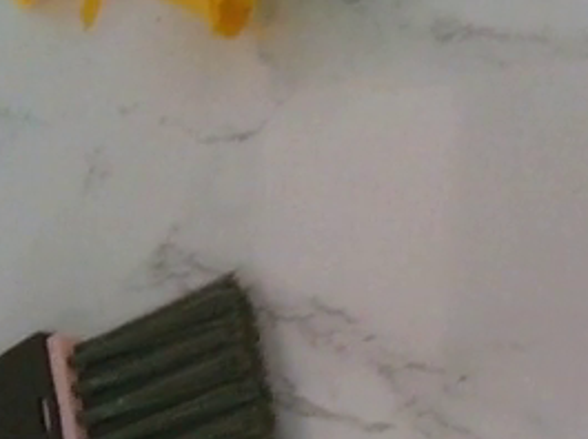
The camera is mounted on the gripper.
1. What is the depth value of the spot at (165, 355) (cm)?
22.5cm.
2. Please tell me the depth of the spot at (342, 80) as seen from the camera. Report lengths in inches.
9.1in.
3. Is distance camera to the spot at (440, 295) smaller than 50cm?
Yes.
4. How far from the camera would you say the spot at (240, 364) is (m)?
0.215m.
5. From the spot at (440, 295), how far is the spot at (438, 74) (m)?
0.055m.
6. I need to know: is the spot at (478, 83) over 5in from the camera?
Yes.
